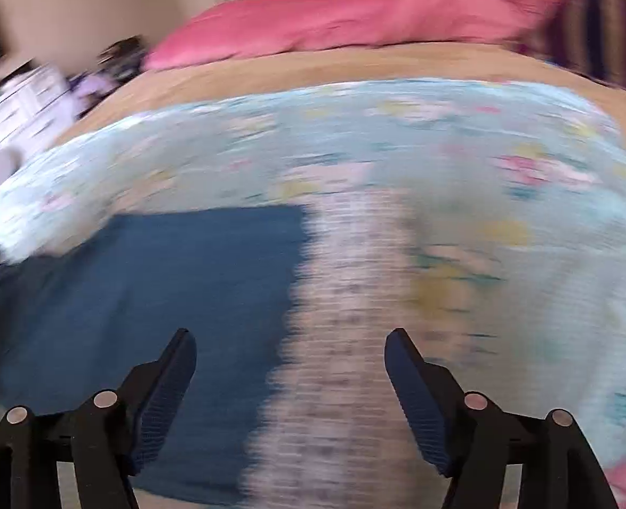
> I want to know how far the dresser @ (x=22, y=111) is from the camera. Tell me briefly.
It's roughly 110.4 cm from the lens.
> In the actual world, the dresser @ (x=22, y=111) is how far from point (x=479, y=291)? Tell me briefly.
Around 203.6 cm, point to point.
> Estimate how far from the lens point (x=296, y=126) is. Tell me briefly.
About 38.8 cm from the camera.
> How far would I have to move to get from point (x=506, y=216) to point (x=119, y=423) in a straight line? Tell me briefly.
Best guess: 25.4 cm.
